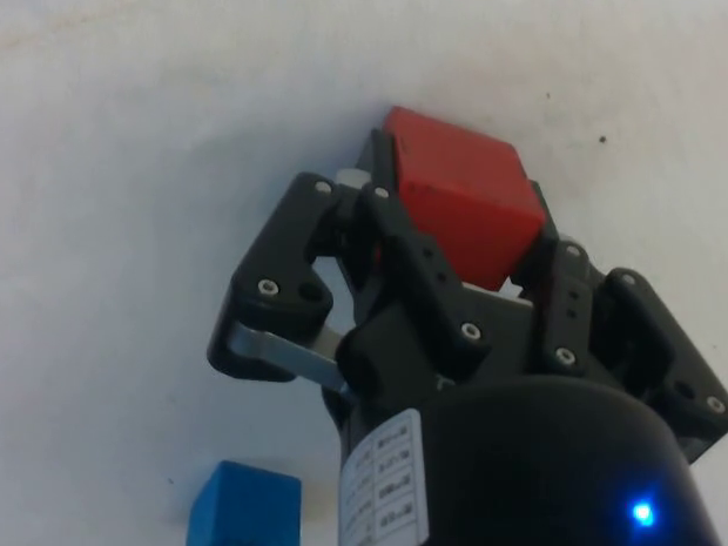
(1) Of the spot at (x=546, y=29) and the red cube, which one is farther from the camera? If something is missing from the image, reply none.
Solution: spot at (x=546, y=29)
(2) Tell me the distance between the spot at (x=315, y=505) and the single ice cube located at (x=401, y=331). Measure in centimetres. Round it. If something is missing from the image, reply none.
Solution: none
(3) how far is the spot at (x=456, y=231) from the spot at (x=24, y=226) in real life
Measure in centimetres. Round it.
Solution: 18
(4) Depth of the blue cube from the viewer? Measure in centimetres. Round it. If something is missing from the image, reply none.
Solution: 38
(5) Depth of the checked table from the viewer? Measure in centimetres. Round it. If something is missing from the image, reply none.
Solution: none
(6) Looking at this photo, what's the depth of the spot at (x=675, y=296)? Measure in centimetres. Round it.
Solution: 34
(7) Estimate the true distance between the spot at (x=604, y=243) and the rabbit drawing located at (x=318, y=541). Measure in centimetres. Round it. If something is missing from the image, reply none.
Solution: none
